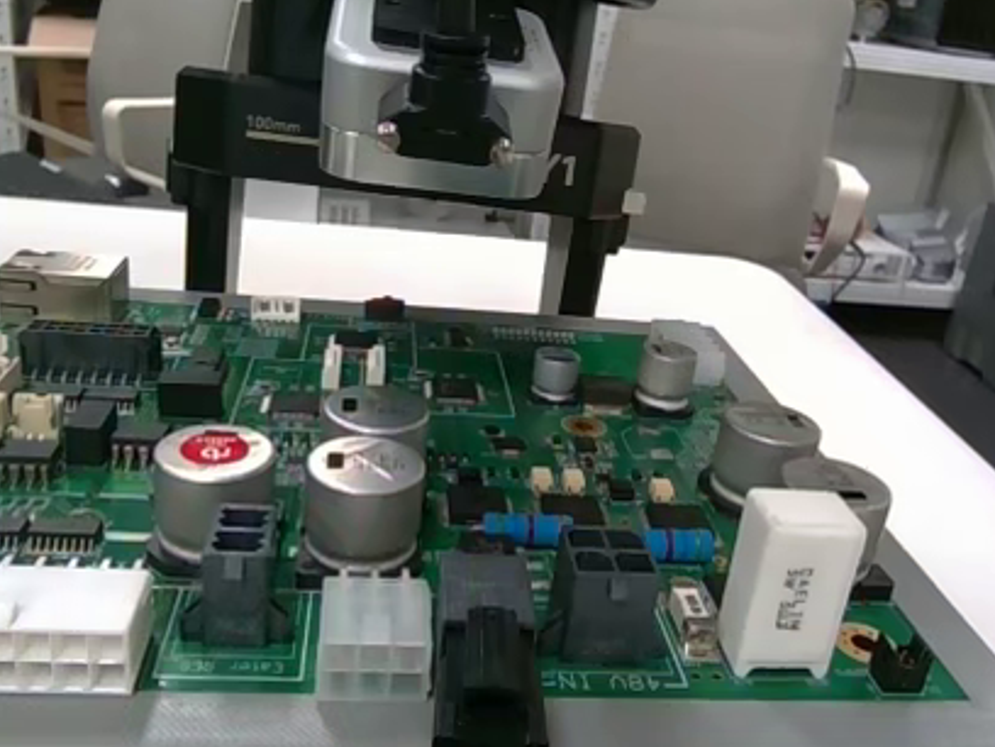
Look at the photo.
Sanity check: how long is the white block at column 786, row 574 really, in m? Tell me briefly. About 0.026 metres, I think.
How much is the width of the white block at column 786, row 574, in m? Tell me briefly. My estimate is 0.016 metres.
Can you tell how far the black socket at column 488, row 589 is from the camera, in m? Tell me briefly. Roughly 0.130 metres.
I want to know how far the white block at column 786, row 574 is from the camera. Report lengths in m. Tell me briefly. 0.129 metres, roughly.
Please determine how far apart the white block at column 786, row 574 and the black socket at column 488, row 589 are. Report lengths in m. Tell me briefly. roughly 0.040 metres
